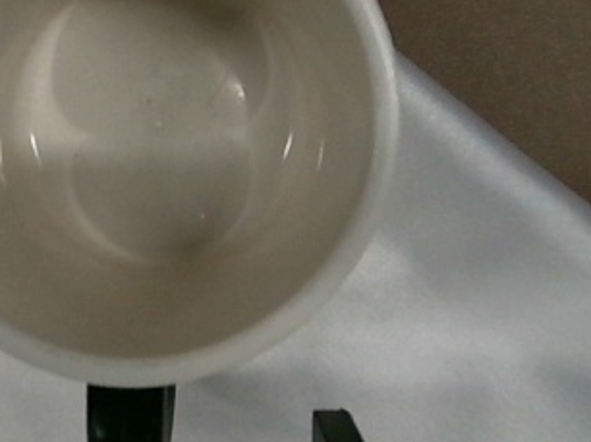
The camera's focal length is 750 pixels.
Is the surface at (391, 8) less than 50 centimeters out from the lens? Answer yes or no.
yes
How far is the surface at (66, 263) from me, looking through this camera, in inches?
6.9 inches
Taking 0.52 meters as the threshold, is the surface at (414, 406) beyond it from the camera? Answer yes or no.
no
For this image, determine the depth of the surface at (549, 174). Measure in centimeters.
22.4 centimeters
